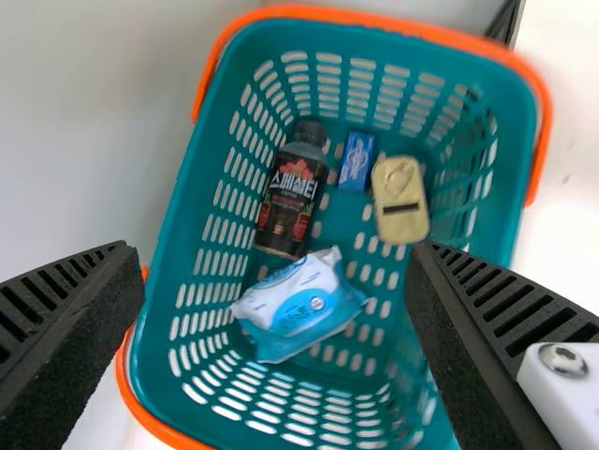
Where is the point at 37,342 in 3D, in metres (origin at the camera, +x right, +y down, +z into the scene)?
(-0.053, 0.025, 0.073)

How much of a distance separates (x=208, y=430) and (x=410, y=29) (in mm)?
370

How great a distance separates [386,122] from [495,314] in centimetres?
38.8

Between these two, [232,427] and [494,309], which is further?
[232,427]

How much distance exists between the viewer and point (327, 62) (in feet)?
1.190

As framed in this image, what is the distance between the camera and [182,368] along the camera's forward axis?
0.343 metres

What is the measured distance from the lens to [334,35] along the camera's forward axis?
1.054 ft

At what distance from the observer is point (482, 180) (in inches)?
12.56

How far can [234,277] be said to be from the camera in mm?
428

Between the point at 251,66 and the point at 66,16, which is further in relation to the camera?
the point at 66,16

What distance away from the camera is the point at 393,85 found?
0.371 m

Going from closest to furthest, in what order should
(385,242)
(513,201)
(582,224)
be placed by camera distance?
(513,201), (582,224), (385,242)

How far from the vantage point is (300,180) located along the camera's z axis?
41.5cm

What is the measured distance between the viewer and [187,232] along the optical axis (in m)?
0.312

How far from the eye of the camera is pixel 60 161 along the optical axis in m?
0.364

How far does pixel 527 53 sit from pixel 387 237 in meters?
0.224

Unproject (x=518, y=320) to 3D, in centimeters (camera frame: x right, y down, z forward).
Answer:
(4.8, 2.2, 8.0)

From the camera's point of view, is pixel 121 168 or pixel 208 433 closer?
pixel 208 433

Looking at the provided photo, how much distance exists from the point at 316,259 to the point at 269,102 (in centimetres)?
18.3

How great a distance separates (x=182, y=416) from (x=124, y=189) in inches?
8.46

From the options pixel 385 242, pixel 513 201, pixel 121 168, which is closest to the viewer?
pixel 513 201

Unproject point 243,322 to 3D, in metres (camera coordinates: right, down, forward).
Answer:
(-0.067, 0.123, 0.436)

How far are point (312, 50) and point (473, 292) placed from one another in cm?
31.4
